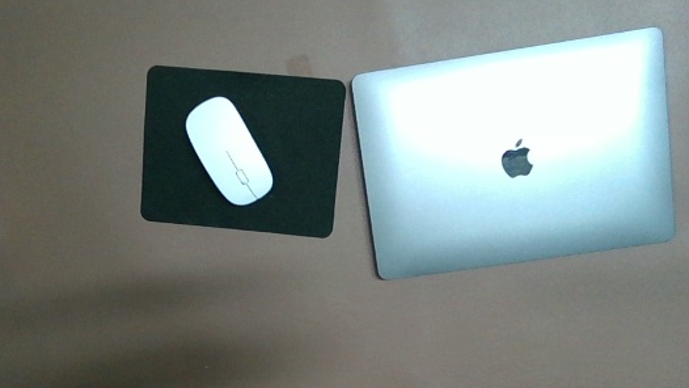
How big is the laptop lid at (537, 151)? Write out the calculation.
True span ~ 30.3 cm
Endpoints: (364, 176), (667, 133)
Span in pixels = sqrt((667 - 364)**2 + (176 - 133)**2) = 306 px
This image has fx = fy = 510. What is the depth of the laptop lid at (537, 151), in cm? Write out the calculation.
Depth = focal length * true span / span in pixels = 510 * 30.3 / 306 = 50.5 cm
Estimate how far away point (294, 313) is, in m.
0.550
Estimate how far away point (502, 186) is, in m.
0.513
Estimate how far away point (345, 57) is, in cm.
51.1
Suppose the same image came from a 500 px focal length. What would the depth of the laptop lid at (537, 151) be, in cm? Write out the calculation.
Depth = focal length * true span / span in pixels = 500 * 30.3 / 306 = 49.5 cm
